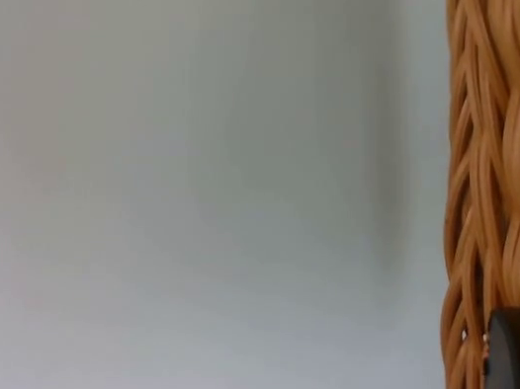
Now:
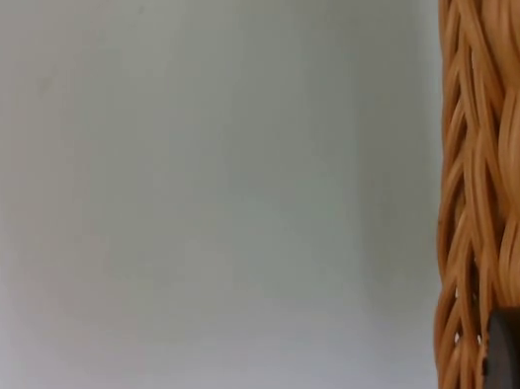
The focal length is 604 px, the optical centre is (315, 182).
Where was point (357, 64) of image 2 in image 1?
[407, 4]
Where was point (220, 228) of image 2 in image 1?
[281, 140]
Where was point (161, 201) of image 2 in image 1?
[232, 111]
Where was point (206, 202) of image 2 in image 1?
[270, 116]
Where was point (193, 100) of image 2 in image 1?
[263, 23]
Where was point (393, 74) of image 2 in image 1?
[440, 16]
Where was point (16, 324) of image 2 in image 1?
[109, 202]
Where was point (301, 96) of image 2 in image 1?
[356, 28]
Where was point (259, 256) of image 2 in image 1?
[313, 168]
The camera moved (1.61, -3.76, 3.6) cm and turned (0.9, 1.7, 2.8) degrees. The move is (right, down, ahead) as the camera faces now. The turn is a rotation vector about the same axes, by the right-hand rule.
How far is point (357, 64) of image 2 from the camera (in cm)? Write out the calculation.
In image 1: (407, 4)
Lens distortion: small
With the camera's turn undone = (407, 4) rotated by (-0.9, -1.7, -2.8) degrees = (380, 11)
Disparity in y = 11 − 64 = -53 px
Pixels from centre = 11 − 182 = -171 px
Depth = (focal length × move down − pixels from centre × move ahead) ÷ disparity = (604 × (-3.76) − (-171) × 3.6) ÷ (-53) = (-2271.04 − (-615.6)) ÷ (-53) = -1655.44 ÷ (-53) = 31.2 cm
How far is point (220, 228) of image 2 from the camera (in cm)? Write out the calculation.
In image 1: (281, 140)
Lens distortion: small
With the camera's turn undone = (281, 140) rotated by (-0.9, -1.7, -2.8) degrees = (261, 152)
Disparity in y = 152 − 228 = -76 px
Pixels from centre = 152 − 182 = -30 px
Depth = (focal length × move down − pixels from centre × move ahead) ÷ disparity = (604 × (-3.76) − (-30) × 3.6) ÷ (-76) = (-2271.04 − (-108)) ÷ (-76) = -2163.04 ÷ (-76) = 28.5 cm
